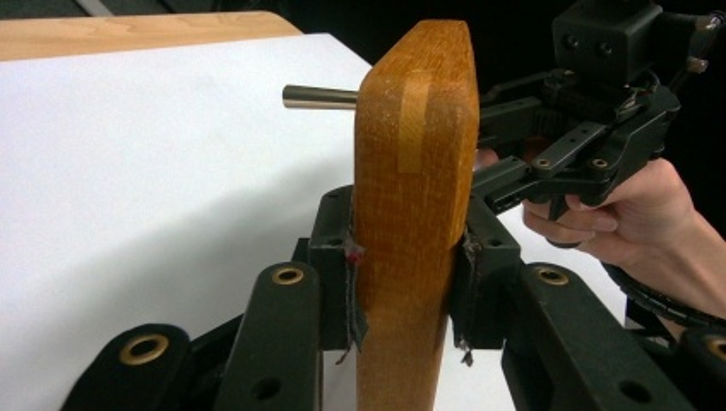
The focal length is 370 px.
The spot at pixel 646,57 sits 6.9 in from the camera.
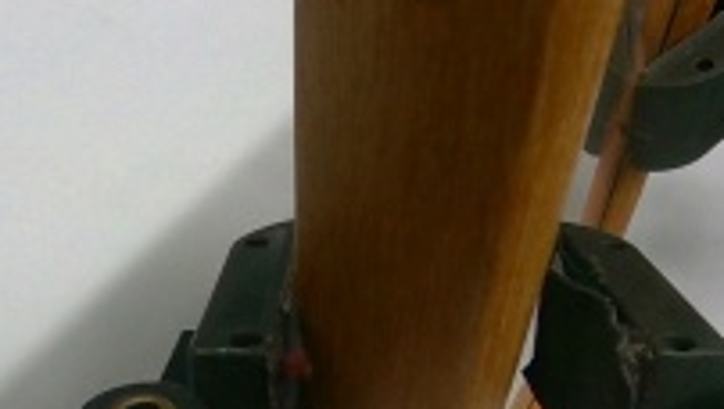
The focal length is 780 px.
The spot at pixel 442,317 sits 2.8 in from the camera.
